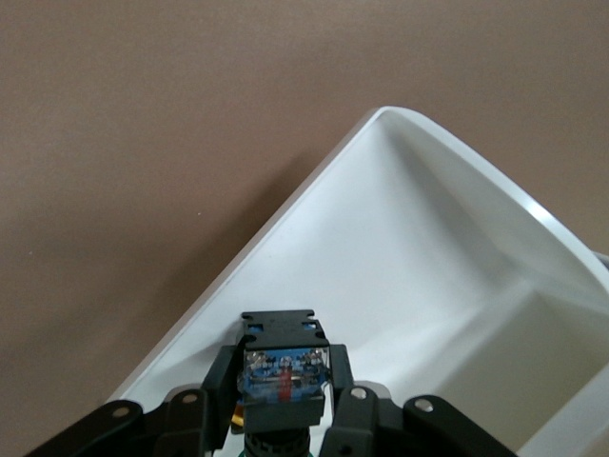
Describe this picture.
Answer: A black gripper with a clear-cased servo at the bottom of the frame is over part of a smooth white container, which sits against a plain brown surface.
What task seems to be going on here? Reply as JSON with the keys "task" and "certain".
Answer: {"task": "the gripper is positioned over an empty-looking white container, perhaps to place something in it", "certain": false}
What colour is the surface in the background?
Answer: The background surface is brown.
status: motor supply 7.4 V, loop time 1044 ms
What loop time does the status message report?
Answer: The reported loop time is 1044 ms.
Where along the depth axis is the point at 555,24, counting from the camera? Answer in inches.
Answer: 9.4 inches
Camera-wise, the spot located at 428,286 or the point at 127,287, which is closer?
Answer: the spot located at 428,286
